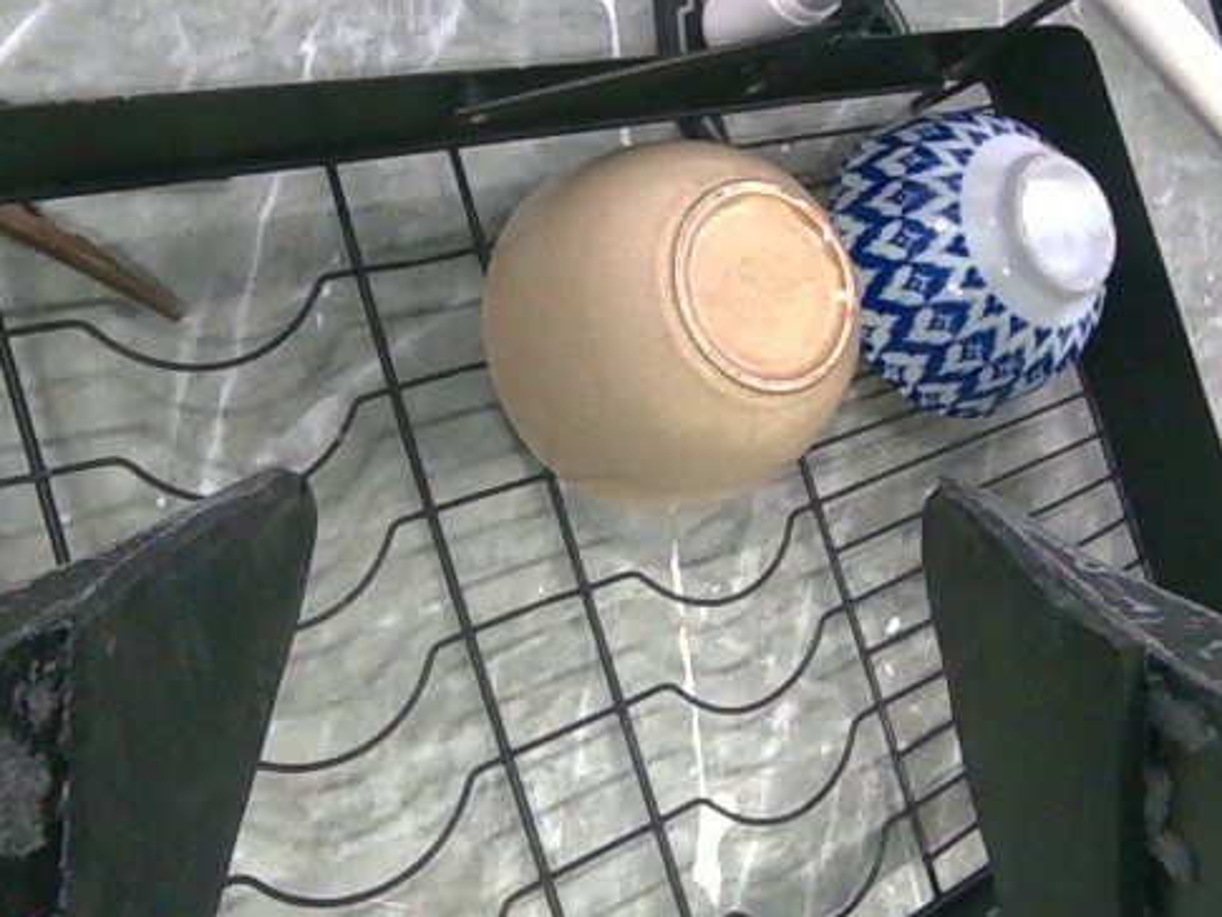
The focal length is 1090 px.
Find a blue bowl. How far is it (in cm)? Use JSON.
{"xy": [971, 260], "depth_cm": 35.8}
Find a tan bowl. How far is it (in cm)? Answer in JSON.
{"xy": [671, 316], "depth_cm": 27.7}
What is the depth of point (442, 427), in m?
0.331
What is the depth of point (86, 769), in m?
0.091
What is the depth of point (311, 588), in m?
0.305
